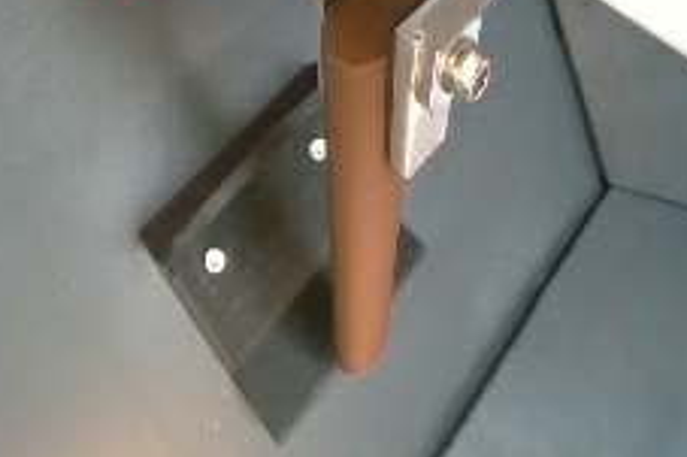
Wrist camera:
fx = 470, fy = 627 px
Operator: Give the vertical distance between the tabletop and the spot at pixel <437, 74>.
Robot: 175 millimeters.
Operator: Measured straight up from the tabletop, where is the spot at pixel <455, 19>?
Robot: 178 millimeters.
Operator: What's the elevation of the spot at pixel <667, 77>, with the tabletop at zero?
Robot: 57 millimeters.
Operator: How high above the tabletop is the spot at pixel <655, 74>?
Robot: 51 millimeters.
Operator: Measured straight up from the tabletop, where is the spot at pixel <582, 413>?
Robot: 52 millimeters.
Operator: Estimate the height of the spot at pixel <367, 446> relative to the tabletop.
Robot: 0 millimeters.
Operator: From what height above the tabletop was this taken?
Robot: 261 millimeters.
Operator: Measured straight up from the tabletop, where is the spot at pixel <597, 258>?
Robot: 23 millimeters.
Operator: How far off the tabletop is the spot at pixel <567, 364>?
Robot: 36 millimeters.
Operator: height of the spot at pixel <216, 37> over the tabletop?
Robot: 0 millimeters.
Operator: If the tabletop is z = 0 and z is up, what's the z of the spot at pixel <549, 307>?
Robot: 15 millimeters.
